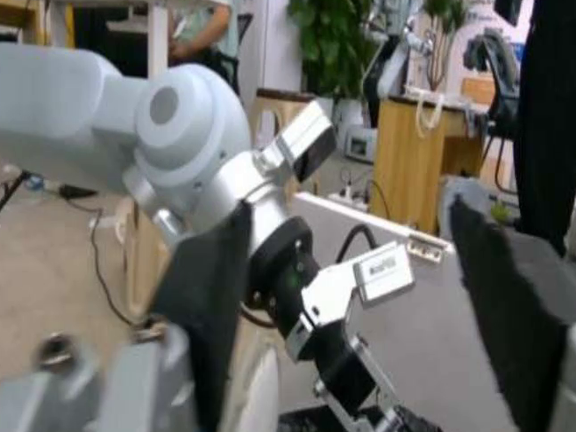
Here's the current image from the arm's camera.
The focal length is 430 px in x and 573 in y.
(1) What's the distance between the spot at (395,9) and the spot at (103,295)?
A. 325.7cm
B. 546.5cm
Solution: A.
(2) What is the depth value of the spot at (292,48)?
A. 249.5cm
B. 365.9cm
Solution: B.
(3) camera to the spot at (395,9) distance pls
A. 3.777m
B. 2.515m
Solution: A.
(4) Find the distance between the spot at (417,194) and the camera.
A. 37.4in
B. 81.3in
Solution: B.
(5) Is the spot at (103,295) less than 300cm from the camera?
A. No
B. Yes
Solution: B.
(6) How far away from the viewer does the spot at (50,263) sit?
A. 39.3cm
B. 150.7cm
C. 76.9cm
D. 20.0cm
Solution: B.
